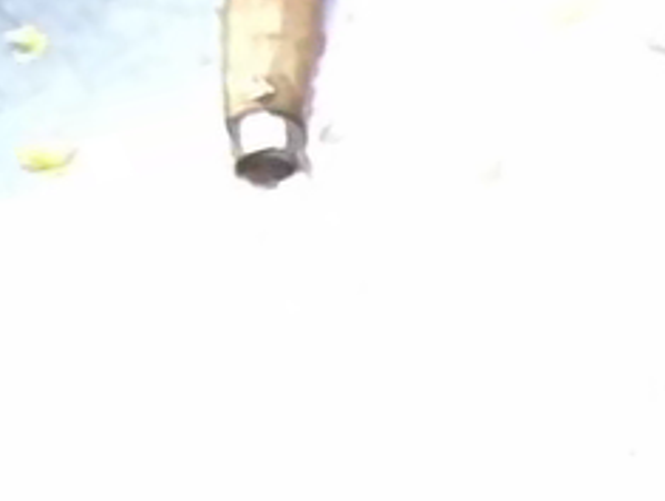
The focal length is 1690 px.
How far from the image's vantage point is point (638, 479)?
395 millimetres

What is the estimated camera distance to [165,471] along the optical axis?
404mm

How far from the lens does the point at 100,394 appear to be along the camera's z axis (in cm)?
41.2

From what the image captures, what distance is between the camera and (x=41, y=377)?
0.416m

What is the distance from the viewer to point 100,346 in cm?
41.5

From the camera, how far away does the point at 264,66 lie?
42.3 centimetres

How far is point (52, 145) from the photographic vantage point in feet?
1.416

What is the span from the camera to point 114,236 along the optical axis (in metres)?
0.422

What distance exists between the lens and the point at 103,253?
16.60 inches
